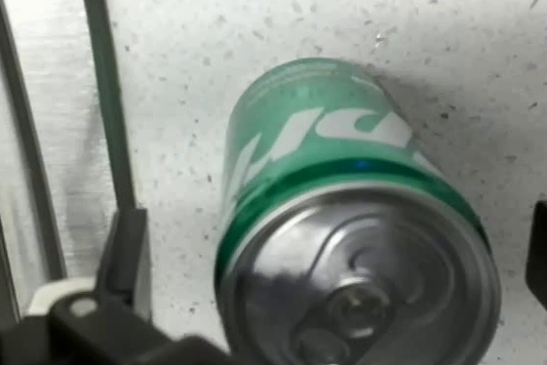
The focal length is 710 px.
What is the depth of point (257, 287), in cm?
13.7
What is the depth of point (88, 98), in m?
0.23
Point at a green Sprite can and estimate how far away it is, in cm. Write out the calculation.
Position in the image: (358, 276)
Opposite edges: (222, 223), (480, 223)
Size in pixels = 480 − 222 = 258 px
Physical size ≈ 4.9 cm
Depth = focal length × physical size / size in pixels = 710 × 4.9 / 258 = 13.5 cm
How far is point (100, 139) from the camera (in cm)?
23.7
